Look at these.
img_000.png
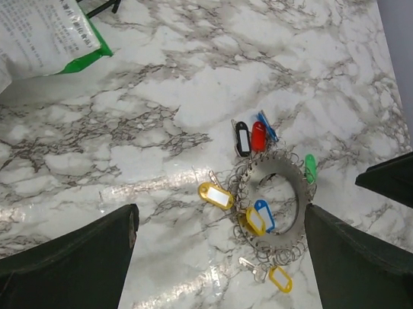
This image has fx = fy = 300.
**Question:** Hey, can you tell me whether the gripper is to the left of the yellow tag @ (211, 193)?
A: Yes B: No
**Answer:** B: No

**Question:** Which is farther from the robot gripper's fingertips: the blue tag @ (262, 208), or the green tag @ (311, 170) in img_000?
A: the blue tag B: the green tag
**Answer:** B: the green tag

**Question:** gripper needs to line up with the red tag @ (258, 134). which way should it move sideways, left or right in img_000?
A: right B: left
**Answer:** A: right

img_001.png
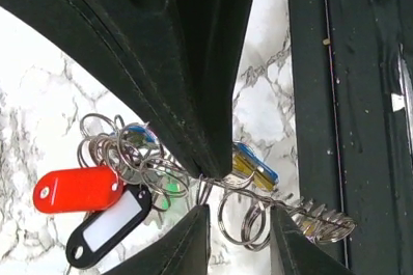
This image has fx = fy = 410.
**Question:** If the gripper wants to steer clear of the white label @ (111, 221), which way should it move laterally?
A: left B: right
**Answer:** B: right

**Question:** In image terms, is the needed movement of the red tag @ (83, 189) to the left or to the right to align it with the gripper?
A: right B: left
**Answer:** A: right

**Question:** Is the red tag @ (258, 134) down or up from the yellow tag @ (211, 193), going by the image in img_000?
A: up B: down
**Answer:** A: up

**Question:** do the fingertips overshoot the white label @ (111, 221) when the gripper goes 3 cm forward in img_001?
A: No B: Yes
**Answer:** B: Yes

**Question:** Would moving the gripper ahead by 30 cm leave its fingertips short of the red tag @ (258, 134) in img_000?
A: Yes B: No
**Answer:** B: No

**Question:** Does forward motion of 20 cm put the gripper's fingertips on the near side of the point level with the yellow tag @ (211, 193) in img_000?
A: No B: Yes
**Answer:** A: No

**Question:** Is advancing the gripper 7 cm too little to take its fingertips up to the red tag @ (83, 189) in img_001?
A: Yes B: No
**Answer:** B: No

